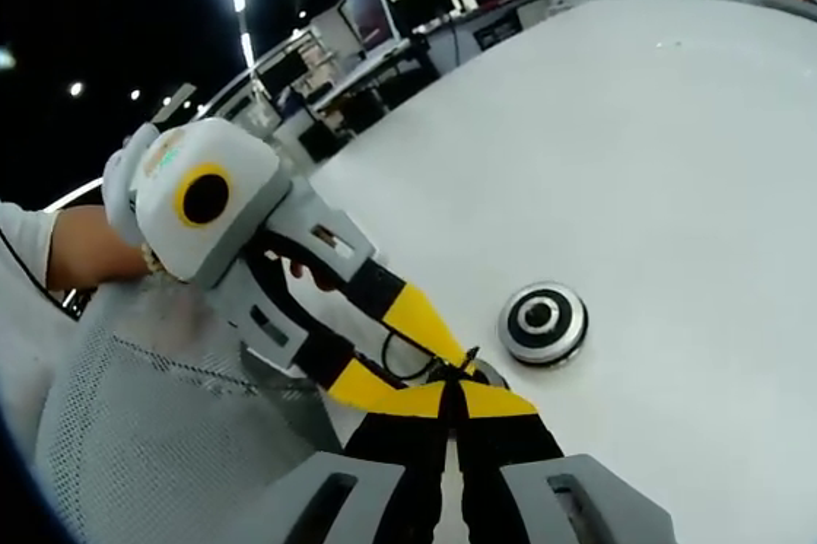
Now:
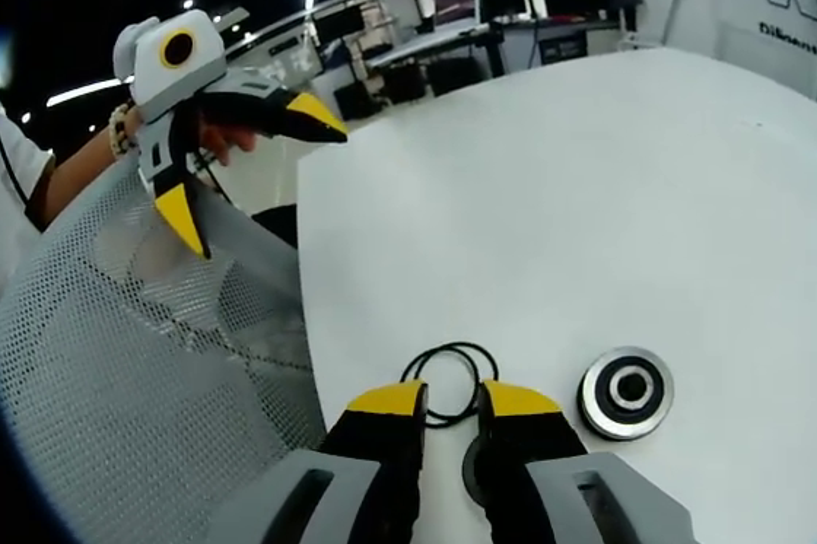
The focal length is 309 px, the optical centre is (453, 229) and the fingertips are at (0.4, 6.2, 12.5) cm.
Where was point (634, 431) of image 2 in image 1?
[551, 353]
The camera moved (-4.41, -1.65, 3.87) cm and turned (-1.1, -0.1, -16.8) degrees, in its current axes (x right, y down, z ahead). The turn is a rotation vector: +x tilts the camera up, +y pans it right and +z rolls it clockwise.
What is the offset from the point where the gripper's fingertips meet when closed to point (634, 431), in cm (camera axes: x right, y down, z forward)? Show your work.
Same point in image 1: (551, 353)
Lens distortion: too large to triangulate
Depth ≈ 8.5 cm
Right of the camera ≈ 6.9 cm
Down from the camera ≈ 7.7 cm
Offset = (right, down, depth) - fingertips = (6.9, 7.7, 8.5) - (0.4, 6.2, 12.5) = (6.5, 1.5, -4.0) cm
Is that point where the fingertips would close? no
